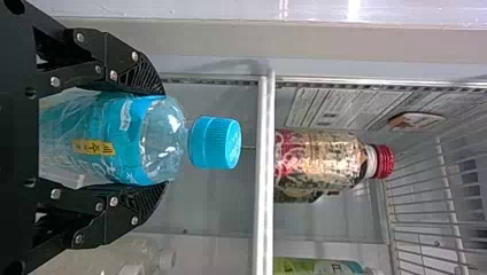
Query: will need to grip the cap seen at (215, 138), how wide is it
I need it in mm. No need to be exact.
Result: 33 mm
